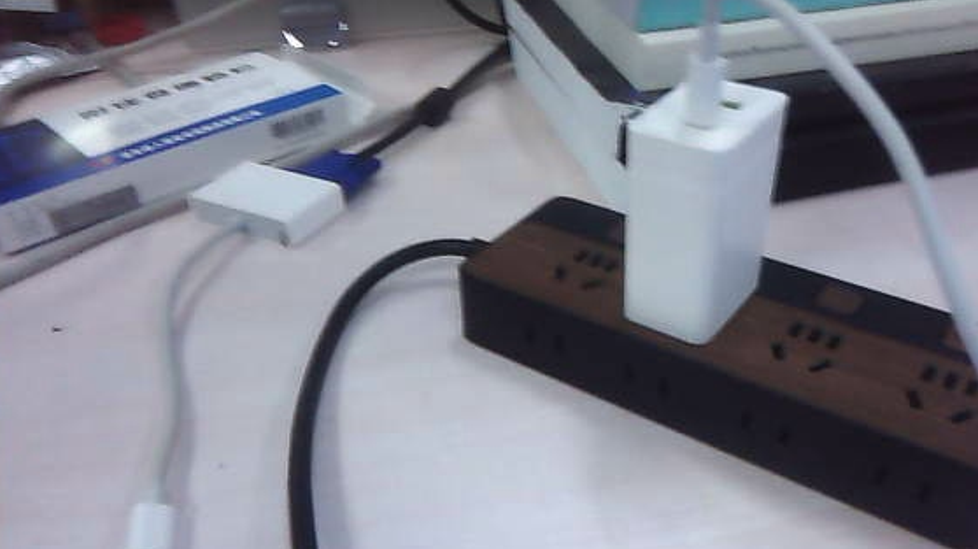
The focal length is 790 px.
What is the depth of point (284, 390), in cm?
29.6
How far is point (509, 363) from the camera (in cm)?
30.4
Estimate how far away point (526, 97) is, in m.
0.497
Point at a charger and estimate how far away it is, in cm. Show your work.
Location: (703, 207)
Endpoints: (671, 334), (717, 61)
Size in pixels = sqrt((717 - 671)^2 + (334 - 61)^2) = 277 px
Actual size ≈ 8.4 cm
Depth = focal length * actual size / size in pixels = 790 * 8.4 / 277 = 24.0 cm
